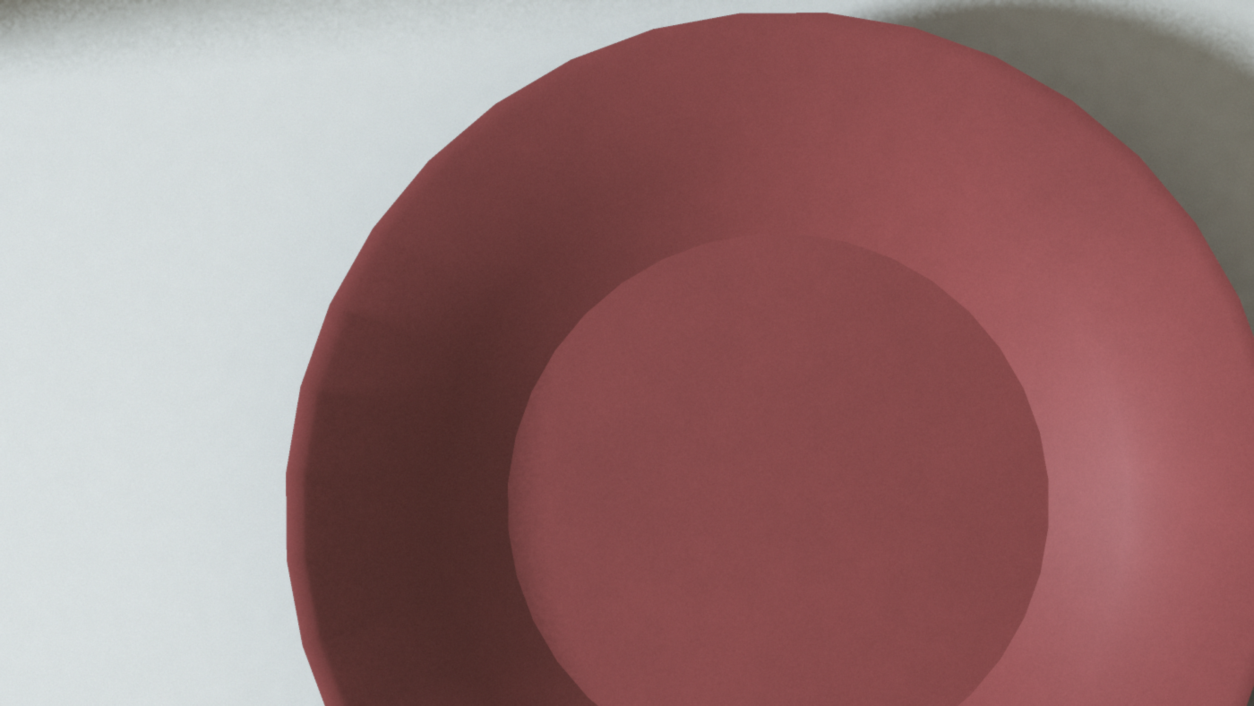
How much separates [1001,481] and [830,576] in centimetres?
3.7

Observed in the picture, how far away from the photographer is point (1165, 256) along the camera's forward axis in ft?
1.30

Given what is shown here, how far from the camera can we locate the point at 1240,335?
1.296 feet

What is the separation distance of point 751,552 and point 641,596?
23 millimetres

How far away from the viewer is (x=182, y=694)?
0.42 m

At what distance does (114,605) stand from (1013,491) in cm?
17.4

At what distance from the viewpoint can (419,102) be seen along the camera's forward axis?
0.42 m

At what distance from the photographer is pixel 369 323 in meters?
0.40

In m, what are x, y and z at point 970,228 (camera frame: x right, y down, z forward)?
(0.065, -0.024, 0.409)

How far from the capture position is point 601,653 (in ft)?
1.36

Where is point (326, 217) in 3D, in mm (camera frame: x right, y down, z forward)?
(-58, -26, 418)

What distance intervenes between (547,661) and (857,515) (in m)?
0.07

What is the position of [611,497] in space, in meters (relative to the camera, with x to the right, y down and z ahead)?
(-0.003, 0.028, 0.415)

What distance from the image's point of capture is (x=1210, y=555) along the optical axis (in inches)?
15.79

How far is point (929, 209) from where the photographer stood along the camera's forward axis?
409 mm

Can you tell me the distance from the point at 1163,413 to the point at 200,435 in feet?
0.60

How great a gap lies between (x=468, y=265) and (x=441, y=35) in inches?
1.87

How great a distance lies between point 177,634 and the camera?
41.9 cm
